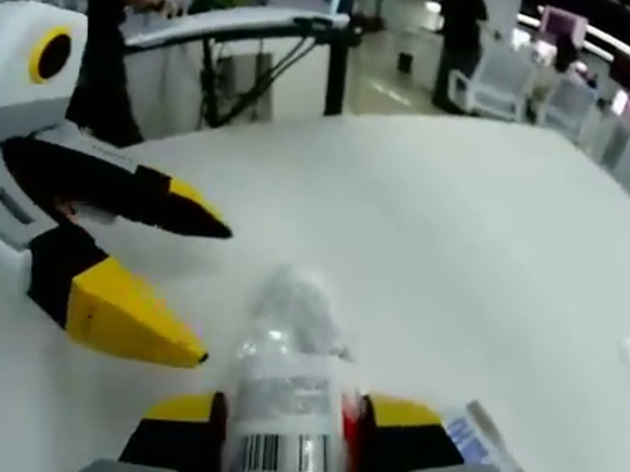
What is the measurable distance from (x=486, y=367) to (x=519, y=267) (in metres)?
0.114

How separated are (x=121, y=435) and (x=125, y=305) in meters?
0.101

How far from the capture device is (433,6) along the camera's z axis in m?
3.287

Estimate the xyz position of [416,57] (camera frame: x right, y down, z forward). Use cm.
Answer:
(142.0, -243.6, 363.6)

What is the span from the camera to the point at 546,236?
0.913ft

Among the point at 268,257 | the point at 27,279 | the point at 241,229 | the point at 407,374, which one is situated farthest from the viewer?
the point at 241,229

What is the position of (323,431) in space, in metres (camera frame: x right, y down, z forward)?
(0.003, 0.057, 0.080)

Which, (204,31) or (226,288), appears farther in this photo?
(204,31)

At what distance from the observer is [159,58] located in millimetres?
1215

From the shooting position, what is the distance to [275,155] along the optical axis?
331 millimetres

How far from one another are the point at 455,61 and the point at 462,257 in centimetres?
274.8

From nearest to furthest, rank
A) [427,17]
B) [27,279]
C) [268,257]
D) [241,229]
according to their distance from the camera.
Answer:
[27,279] < [268,257] < [241,229] < [427,17]

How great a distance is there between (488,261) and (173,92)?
5.119 feet

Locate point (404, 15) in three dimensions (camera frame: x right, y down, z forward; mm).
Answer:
(1367, -3202, 3620)

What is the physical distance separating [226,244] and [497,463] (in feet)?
0.731

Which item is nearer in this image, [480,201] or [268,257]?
[268,257]

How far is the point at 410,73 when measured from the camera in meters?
3.855

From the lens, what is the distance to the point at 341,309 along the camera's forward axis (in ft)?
0.630

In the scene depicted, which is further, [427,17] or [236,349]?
[427,17]

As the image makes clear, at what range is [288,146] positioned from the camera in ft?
1.143

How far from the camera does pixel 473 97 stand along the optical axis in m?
1.894

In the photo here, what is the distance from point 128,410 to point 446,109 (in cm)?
334.0

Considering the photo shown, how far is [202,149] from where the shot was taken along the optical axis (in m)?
0.334
